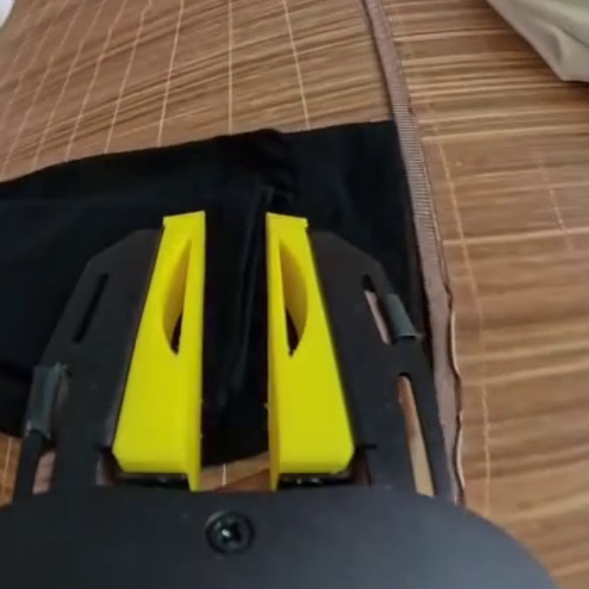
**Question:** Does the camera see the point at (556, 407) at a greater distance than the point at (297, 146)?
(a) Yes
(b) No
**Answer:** (b)

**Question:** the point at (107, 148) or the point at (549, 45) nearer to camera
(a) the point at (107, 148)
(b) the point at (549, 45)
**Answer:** (b)

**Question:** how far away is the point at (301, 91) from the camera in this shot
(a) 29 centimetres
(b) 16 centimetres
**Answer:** (a)

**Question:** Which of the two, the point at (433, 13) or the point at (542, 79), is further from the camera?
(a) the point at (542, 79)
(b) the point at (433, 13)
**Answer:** (b)

